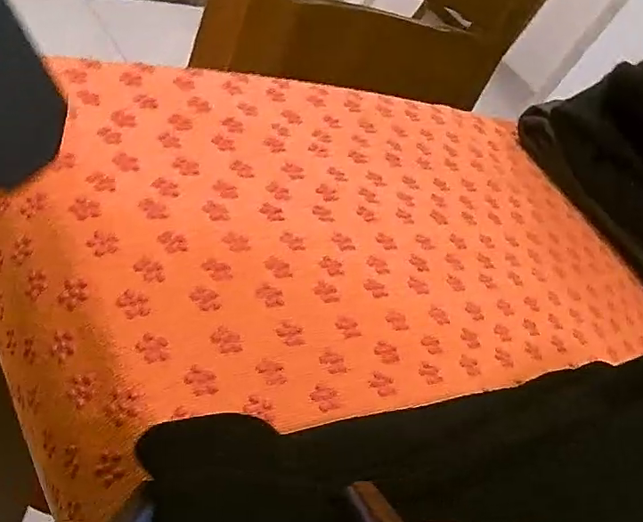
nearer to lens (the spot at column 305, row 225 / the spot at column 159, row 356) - the spot at column 159, row 356
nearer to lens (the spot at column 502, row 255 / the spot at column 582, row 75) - the spot at column 502, row 255
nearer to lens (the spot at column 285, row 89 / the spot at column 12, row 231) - the spot at column 12, row 231
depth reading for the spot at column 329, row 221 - 30.9 centimeters
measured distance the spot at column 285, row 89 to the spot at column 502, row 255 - 15.8 centimeters
